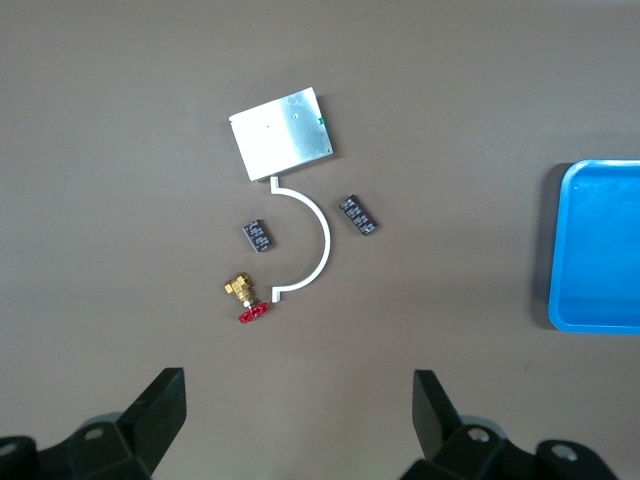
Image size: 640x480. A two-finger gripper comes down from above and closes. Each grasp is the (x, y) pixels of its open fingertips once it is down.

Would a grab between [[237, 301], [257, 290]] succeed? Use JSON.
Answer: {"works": true}

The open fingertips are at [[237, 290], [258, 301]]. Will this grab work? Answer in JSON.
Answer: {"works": false, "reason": "too_narrow"}

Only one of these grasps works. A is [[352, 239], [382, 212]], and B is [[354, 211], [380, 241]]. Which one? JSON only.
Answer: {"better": "A", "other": "finger_hits_object"}

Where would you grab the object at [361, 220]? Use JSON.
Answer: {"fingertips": [[346, 224], [369, 205]]}

